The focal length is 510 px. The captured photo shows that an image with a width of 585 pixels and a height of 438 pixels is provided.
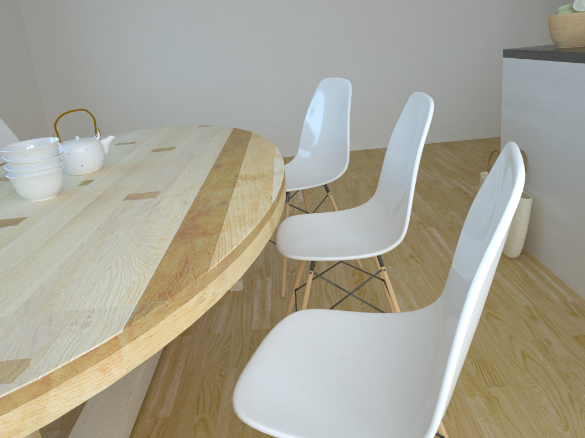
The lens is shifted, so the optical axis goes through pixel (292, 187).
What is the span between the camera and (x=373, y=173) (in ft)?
13.3

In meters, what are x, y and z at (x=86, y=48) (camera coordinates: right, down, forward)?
(-1.88, -1.27, 4.62)

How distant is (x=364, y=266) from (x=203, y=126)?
104 cm

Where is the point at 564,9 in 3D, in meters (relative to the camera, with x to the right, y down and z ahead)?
(1.16, -0.76, 2.16)

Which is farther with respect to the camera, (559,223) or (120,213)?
(559,223)

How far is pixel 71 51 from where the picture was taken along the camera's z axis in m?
4.62

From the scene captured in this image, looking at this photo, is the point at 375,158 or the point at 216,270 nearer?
the point at 216,270

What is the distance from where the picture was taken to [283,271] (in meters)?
2.25

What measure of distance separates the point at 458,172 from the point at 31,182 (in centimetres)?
321

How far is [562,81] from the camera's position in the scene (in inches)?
79.3

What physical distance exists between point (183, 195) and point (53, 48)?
401 centimetres

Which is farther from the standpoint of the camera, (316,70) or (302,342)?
(316,70)

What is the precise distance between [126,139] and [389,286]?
1386 mm

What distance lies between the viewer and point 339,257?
147 cm

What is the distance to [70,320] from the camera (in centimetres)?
74

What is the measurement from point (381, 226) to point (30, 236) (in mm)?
1048

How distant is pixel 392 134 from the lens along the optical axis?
5.71ft

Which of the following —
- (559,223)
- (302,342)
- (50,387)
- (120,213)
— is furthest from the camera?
(559,223)

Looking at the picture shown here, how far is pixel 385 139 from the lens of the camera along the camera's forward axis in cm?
492

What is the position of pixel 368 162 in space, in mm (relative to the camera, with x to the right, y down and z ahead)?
(667, -213, 4422)

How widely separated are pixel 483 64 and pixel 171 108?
296 cm

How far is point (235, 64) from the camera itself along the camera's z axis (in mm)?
4687

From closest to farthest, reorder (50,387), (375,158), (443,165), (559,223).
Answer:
(50,387) < (559,223) < (443,165) < (375,158)
